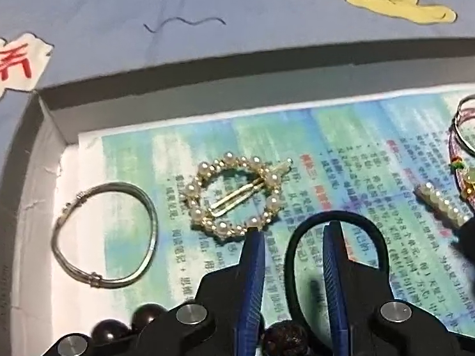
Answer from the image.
check: width of the pearl hair clip at (269, 176) < 10 cm? (Y/N)
=> Y
please estimate depth for the pearl hair clip at (269, 176)
=> 17.1 cm
